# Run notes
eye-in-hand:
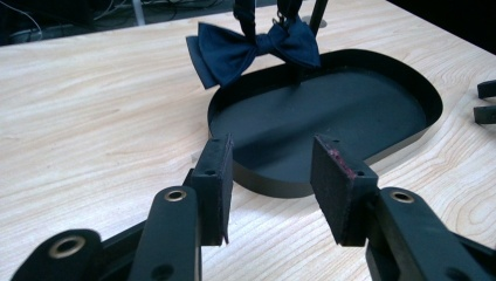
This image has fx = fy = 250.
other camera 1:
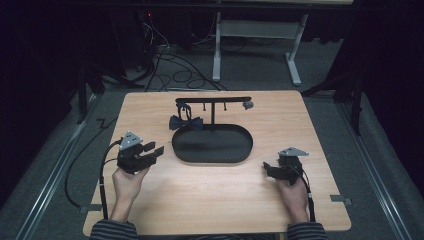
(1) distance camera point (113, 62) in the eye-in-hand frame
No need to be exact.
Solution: 33 centimetres.
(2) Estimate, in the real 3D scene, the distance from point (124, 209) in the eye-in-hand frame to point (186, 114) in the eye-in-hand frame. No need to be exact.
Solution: 12 centimetres.
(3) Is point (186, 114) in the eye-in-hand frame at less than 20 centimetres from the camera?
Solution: No.
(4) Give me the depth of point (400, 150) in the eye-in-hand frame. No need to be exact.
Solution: 29 centimetres.
